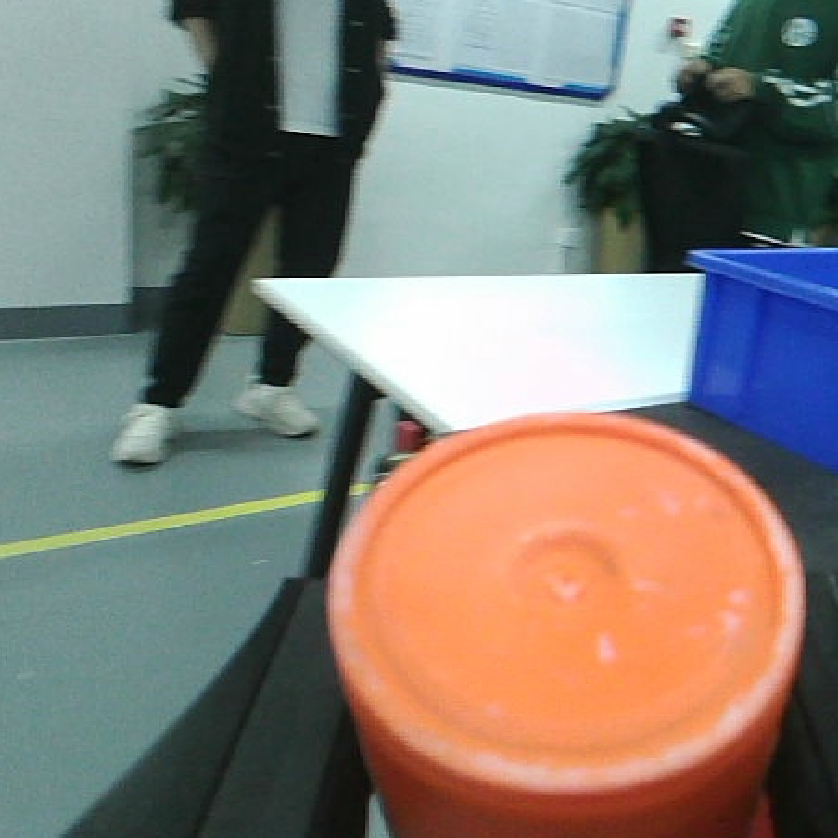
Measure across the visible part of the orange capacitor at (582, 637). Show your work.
Physical size: about 4.4 cm
Opposite edges: (329, 637), (801, 637)
Size in pixels = 801 - 329 = 472 px
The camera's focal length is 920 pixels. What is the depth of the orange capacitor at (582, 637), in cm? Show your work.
Depth = focal length * physical size / size in pixels = 920 * 4.4 / 472 = 8.6 cm
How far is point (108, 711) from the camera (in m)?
1.633
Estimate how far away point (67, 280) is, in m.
3.208
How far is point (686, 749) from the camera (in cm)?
7.6
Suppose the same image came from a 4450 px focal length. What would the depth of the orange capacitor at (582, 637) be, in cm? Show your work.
Depth = focal length * physical size / size in pixels = 4450 * 4.4 / 472 = 41.5 cm
